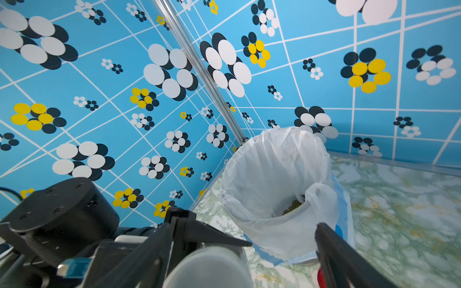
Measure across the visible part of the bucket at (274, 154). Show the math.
Actual span ≈ 27.4 cm
Opposite edges: (254, 136), (313, 259)
Apparent span = sqrt((313 - 254)^2 + (259 - 136)^2) = 136 px
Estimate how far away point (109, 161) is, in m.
0.58
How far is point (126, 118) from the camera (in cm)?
60.6
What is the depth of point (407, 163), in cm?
48.0
